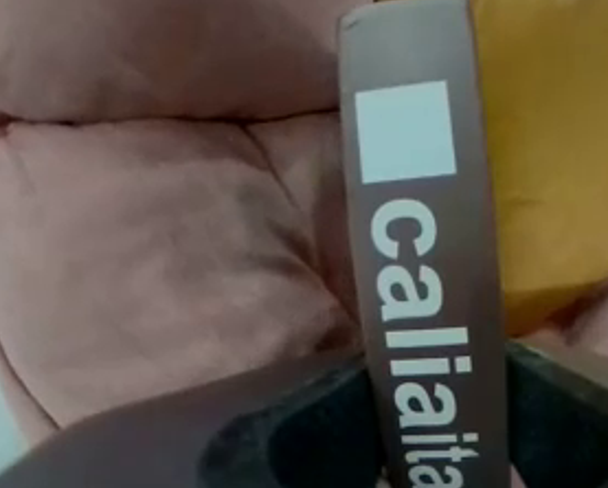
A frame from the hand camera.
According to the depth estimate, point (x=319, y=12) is 6.3in from the camera.
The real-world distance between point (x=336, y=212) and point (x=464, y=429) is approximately 6.1in.
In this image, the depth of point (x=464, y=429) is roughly 3.0in.
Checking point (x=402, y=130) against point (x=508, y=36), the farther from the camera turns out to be point (x=508, y=36).
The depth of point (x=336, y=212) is 8.4in.
